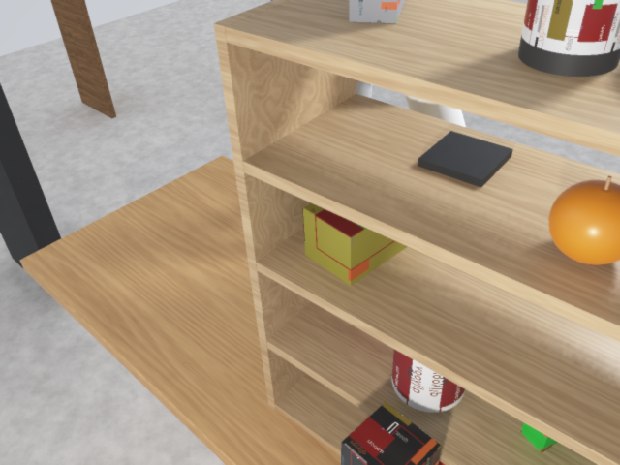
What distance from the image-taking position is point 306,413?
822mm

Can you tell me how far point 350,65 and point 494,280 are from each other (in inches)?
7.73

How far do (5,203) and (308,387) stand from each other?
158.7cm

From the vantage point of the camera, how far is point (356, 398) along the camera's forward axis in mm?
678

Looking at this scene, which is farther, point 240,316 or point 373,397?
point 240,316

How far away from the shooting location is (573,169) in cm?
54.9

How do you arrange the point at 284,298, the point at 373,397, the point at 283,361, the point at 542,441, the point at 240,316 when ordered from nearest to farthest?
the point at 542,441 → the point at 373,397 → the point at 284,298 → the point at 283,361 → the point at 240,316

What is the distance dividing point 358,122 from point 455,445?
0.363 meters

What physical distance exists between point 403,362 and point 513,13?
1.181ft

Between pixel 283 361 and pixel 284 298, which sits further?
pixel 283 361

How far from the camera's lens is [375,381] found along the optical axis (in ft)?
2.283

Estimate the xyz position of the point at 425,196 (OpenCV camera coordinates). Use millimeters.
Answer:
(104, -33, 525)

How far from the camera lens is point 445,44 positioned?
1.477ft

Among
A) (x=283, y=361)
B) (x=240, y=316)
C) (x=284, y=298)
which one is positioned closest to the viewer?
(x=284, y=298)

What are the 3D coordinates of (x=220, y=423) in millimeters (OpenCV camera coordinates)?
(-127, 272, 830)

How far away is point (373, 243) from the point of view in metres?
0.624

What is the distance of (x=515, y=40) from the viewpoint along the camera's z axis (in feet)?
1.476

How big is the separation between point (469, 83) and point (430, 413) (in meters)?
0.404

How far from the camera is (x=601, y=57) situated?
0.386 metres

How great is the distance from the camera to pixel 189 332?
3.180 ft

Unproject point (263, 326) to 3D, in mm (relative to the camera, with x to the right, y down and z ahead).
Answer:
(-58, 119, 737)

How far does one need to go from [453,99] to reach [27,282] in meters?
2.259
